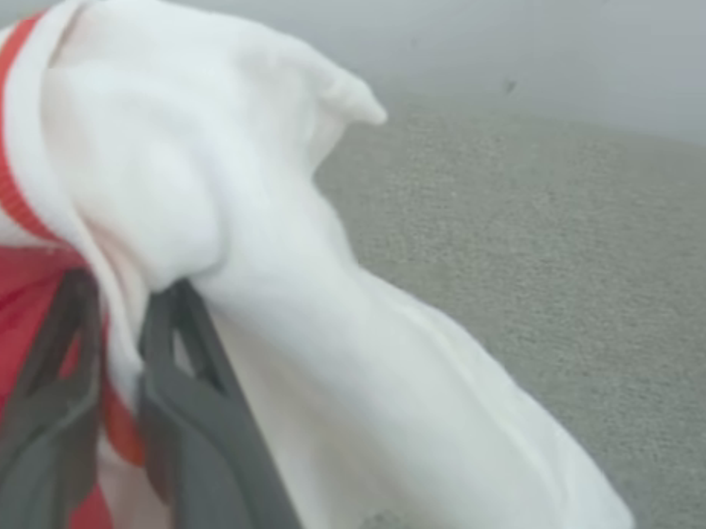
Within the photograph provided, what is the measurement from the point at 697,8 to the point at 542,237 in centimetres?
28.5

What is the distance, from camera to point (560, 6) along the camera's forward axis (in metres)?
0.54

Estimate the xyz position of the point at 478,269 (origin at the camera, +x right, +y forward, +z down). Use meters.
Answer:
(0.047, 0.330, 0.001)

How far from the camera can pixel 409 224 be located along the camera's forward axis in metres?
0.34

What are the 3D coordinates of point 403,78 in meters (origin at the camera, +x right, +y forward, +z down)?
(0.035, 0.571, -0.136)

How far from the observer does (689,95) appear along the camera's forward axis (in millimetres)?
612

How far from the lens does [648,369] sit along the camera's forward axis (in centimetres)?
32.2

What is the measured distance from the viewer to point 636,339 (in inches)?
13.03

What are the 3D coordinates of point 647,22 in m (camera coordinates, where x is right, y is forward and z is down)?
(0.188, 0.556, -0.161)

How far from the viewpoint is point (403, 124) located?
38.7 cm

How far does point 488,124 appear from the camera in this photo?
410 millimetres

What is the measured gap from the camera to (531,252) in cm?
34.6

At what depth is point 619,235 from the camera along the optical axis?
14.71 inches
